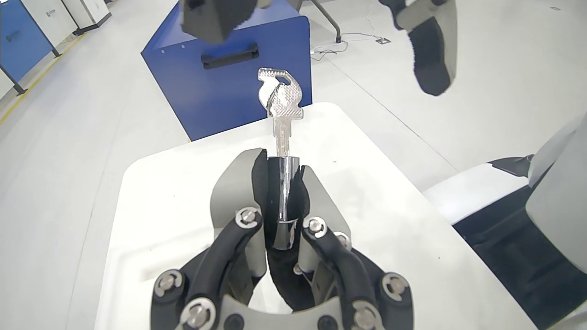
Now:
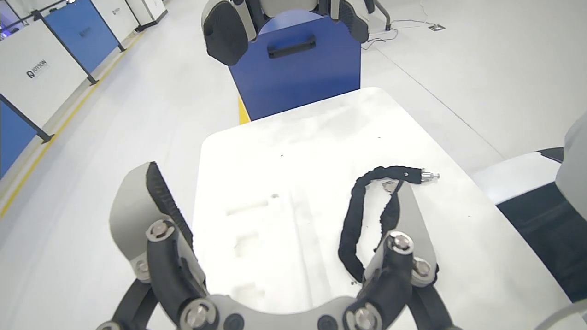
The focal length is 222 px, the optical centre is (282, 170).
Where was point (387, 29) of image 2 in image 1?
[337, 41]
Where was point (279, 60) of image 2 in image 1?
[216, 71]
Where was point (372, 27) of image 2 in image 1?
[323, 39]
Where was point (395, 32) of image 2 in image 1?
[345, 44]
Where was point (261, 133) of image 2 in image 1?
[196, 156]
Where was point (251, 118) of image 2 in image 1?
[191, 138]
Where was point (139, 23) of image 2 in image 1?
[78, 26]
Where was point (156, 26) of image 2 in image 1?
[97, 29]
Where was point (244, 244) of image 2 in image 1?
hidden
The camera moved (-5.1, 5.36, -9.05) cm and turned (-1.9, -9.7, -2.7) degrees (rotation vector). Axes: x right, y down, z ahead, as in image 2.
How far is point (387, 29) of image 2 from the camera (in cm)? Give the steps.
Same point in image 1: (337, 41)
Lens distortion: small
With the camera's turn undone = (337, 41) rotated by (1.9, 9.7, 2.7) degrees = (388, 26)
Disparity in y = 26 - 29 = -3 px, too small to triangulate
Depth by eye ≈ 230.3 cm
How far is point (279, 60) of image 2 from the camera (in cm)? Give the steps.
Same point in image 1: (216, 71)
Lens distortion: small
With the camera's turn undone = (216, 71) rotated by (1.9, 9.7, 2.7) degrees = (259, 63)
Disparity in x = 259 - 279 = -20 px
Pixels from centre = 259 - 282 = -23 px
Depth = (focal length * move right - pixels from centre * move ahead) / disparity = (222 * (-5.1) - (-23) * (-9.05)) / (-20) = (-1132.2 - 208.15) / (-20) = -1340.35 / (-20) = 67.0 cm
